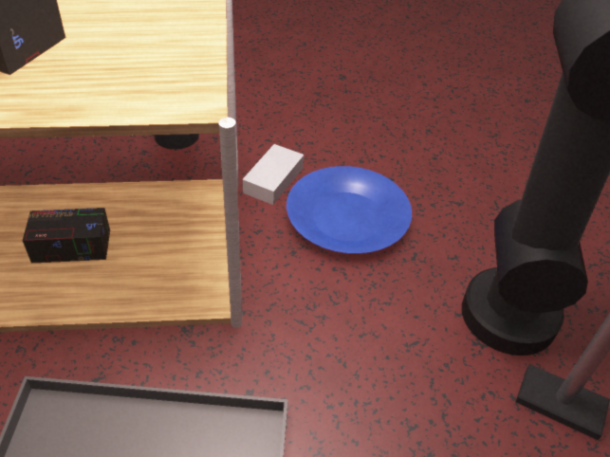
est. distance the spot at [42, 393] to the block seen at [272, 173]: 44.5 cm
distant one of the plate seen at [349, 210], the box seen at [66, 235]: the plate
the block seen at [272, 173] observed depth: 95.5 cm
straight-line distance the box seen at [66, 235] to the plate seen at [349, 210]: 40.2 cm
the spot at [568, 318] depth value: 82.9 cm
depth reading for the spot at [42, 393]: 70.9 cm
the spot at [4, 188] depth: 92.8 cm
